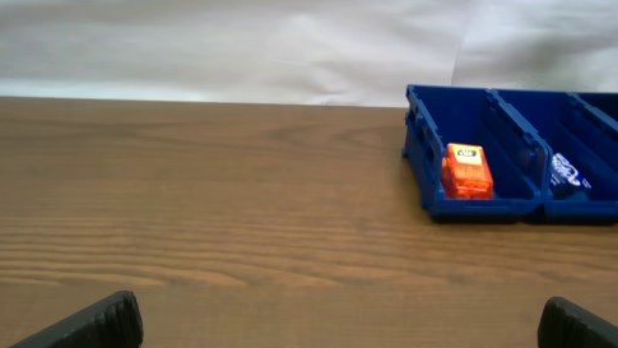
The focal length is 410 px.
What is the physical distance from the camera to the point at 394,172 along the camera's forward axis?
0.466 meters

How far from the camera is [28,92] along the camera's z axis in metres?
0.616

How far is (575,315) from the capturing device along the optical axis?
3.10 inches

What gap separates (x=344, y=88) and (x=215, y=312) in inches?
15.45

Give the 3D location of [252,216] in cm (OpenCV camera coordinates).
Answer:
(-5.3, 4.0, 39.8)

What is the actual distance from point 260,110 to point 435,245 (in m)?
0.337

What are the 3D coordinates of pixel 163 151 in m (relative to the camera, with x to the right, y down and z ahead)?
(-0.171, -0.027, 0.497)

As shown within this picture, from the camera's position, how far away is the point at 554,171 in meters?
0.411

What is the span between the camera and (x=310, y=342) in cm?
28.2

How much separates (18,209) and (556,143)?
58.2 centimetres

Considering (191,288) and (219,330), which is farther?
(191,288)

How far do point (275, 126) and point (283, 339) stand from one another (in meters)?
0.327

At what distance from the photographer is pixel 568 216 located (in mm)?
378

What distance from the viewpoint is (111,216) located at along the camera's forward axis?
1.289 feet

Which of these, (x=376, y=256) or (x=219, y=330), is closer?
(x=219, y=330)

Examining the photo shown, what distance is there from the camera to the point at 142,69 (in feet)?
1.951

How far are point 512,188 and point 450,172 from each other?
67 mm

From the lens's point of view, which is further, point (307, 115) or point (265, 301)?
point (307, 115)

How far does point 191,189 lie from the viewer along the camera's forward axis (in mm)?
432

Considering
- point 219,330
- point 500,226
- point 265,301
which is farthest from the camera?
point 500,226

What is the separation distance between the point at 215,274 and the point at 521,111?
1.308ft

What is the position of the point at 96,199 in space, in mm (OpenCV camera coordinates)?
(-207, 25, 414)

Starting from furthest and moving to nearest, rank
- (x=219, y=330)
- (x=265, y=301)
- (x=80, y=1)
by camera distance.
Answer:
(x=80, y=1)
(x=265, y=301)
(x=219, y=330)
